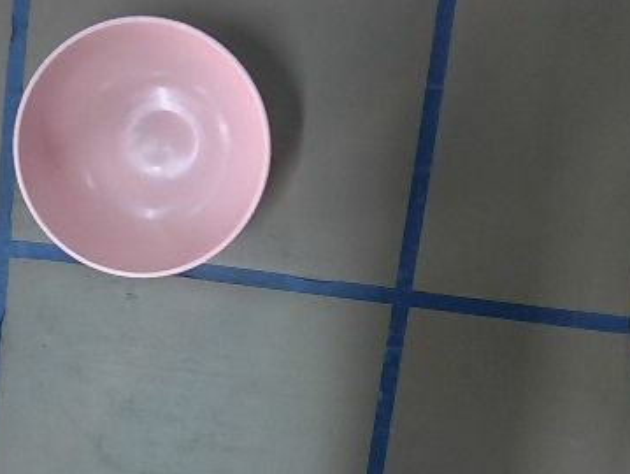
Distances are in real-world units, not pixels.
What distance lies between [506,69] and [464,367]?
6.71 inches

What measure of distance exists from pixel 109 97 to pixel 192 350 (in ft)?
0.508

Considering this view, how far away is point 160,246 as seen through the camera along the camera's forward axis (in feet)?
1.444

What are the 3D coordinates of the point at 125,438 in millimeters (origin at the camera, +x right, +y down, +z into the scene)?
(-115, 122, 484)

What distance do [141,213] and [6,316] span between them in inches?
4.26

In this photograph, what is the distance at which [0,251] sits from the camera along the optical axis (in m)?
0.472

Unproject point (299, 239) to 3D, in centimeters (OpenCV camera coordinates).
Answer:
(-0.9, 0.2, 47.1)

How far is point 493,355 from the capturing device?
1.568 ft

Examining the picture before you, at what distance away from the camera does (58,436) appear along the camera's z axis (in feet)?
1.589

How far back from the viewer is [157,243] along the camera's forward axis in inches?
17.46

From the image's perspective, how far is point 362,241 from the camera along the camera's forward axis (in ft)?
1.545

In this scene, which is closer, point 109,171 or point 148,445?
point 109,171

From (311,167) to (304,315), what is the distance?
0.282ft

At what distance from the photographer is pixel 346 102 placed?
462mm

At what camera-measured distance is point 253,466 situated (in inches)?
19.14

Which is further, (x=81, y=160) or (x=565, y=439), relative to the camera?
(x=565, y=439)

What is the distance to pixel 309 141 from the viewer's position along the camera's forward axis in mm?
464

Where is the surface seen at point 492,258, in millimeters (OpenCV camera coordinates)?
(100, 12, 472)

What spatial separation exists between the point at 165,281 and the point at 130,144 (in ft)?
0.272

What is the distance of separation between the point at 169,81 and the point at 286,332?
15.9cm
